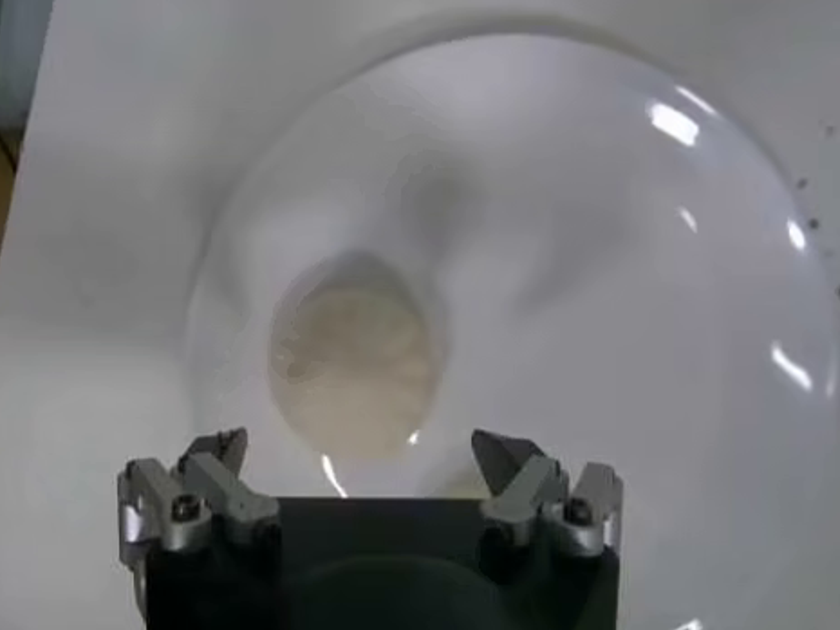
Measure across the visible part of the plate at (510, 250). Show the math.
Actual span ≈ 34.0 cm
Edge pixels: (233, 194), (835, 421)
Span in the image = √((835 − 233)² + (421 − 194)²) = 643 px
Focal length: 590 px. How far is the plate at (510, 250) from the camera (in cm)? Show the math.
Distance from the camera = focal length × actual span / span in the image = 590 × 34.0 / 643 = 31.2 cm
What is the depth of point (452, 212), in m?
0.296
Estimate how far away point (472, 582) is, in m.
0.132
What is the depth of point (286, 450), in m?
0.297
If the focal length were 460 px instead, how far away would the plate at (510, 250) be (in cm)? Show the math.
Distance from the camera = focal length × actual span / span in the image = 460 × 34.0 / 643 = 24.3 cm
